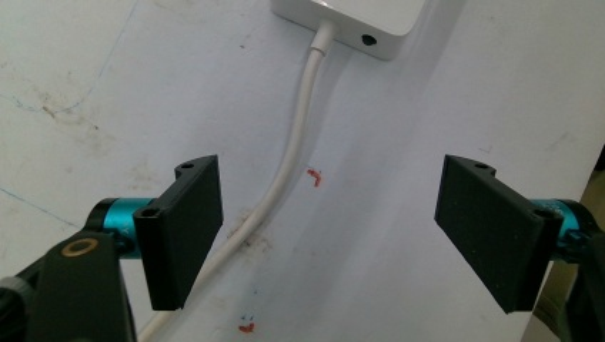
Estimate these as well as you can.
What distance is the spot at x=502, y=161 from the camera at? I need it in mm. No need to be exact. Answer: 182
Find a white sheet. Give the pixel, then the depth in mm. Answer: x=441, y=91, 186 mm
